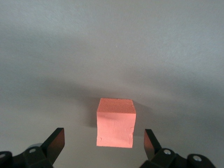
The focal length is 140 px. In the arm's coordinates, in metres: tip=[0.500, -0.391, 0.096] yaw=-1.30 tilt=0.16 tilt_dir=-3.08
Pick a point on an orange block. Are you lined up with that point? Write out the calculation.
Orange block: at (115, 122)
Where the gripper would land: (107, 118)
Error right in the image ≈ 0.013 m
Error up in the image ≈ -0.007 m
Image right, in the arm's axes = (cos(yaw), sin(yaw)) = (cos(-1.30), sin(-1.30)) = (0.267, -0.964)
Image up, in the arm's axes = (-sin(yaw), cos(yaw)) = (0.964, 0.267)
Move = error right × image right + error up × image up = 0.013 × (0.267, -0.964) + (-0.007) × (0.964, 0.267) = (-0.003, -0.014) m
Goal = tip + move = (0.500, -0.391) + (-0.003, -0.014) = (0.497, -0.405) m
Distance to move = √((-0.003)² + (-0.014)²) = 0.014 m
Lined up (within 0.02 m)? 0.014 < 0.02, so yes
